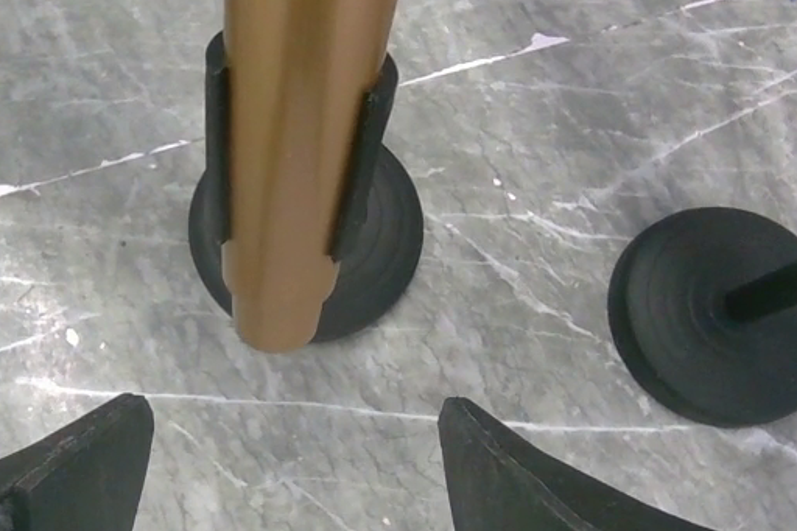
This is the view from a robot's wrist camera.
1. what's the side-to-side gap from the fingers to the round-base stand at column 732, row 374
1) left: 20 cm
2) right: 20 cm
2
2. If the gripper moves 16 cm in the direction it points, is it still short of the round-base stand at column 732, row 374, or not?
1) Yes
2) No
2
